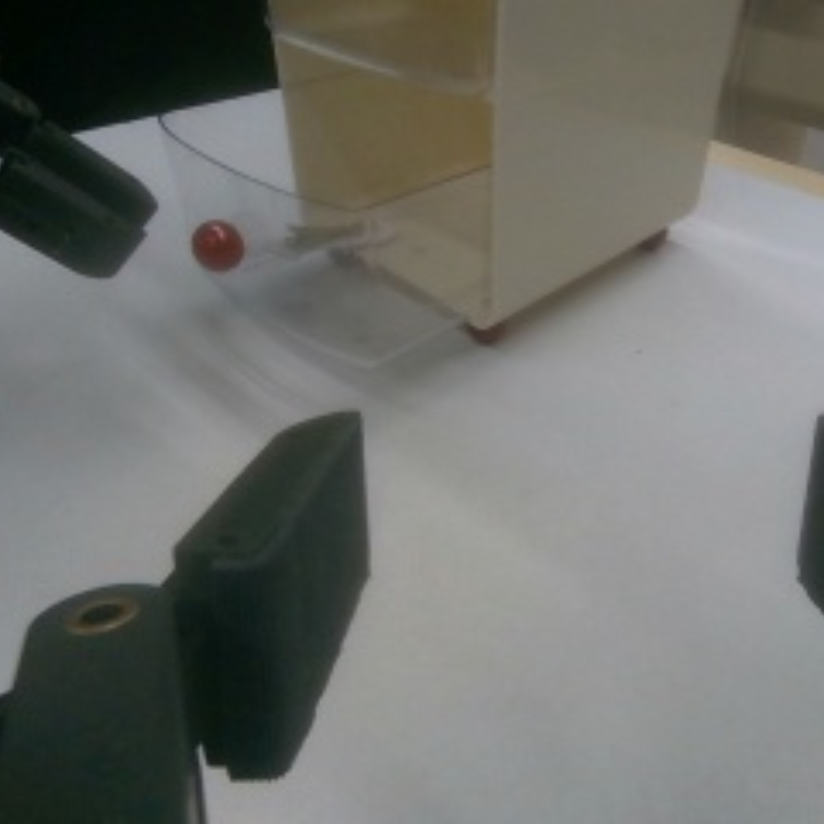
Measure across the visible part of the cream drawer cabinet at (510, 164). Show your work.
Physical size ~ 19.0 cm
Edges: (293, 164), (702, 164)
Size in pixels = 702 - 293 = 409 px
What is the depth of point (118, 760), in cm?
4.6
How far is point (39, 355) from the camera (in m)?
0.287
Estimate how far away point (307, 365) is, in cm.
29.2
